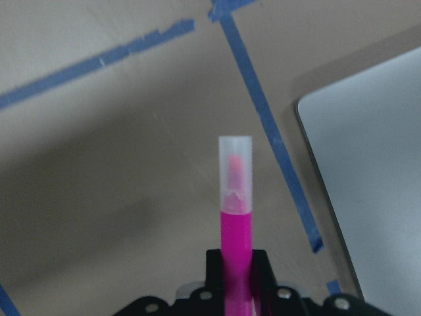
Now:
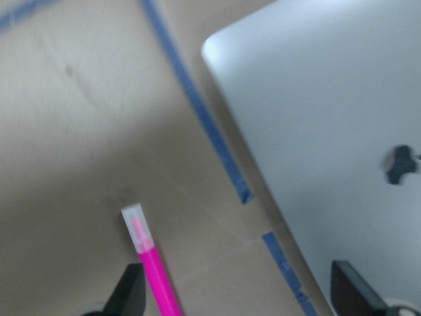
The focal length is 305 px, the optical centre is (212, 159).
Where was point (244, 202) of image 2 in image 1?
[314, 251]
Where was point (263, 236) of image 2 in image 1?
[328, 284]
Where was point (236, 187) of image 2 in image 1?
[309, 236]
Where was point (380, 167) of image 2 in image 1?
out of view
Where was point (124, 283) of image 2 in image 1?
on the gripper
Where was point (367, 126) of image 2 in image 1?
out of view
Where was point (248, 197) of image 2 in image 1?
[319, 246]
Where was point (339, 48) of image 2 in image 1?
out of view
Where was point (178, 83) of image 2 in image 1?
[265, 134]
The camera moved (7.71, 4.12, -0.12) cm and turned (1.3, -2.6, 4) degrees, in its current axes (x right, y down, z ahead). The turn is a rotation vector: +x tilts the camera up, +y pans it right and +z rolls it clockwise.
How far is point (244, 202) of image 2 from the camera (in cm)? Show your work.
In image 1: (314, 251)
Lens distortion: small
Corrected for the turn = (314, 251) rotated by (-1.3, 2.6, -4) degrees = (337, 252)
Parallax in x = 337 - 244 = 93 px
Pixels from centre = 337 - 212 = 125 px
Depth = (focal length * move right - pixels from centre * move ahead) / parallax = (305 * 7.71 - 125 * (-0.12)) / 93 = (2351.55 - (-15)) / 93 = 2366.55 / 93 = 25.4 cm
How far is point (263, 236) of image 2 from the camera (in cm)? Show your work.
In image 1: (328, 284)
Lens distortion: small
Corrected for the turn = (328, 284) rotated by (-1.3, 2.6, -4) degrees = (354, 286)
Parallax in x = 354 - 263 = 91 px
Pixels from centre = 354 - 212 = 142 px
Depth = (focal length * move right - pixels from centre * move ahead) / parallax = (305 * 7.71 - 142 * (-0.12)) / 91 = (2351.55 - (-17.04)) / 91 = 2368.59 / 91 = 26.0 cm
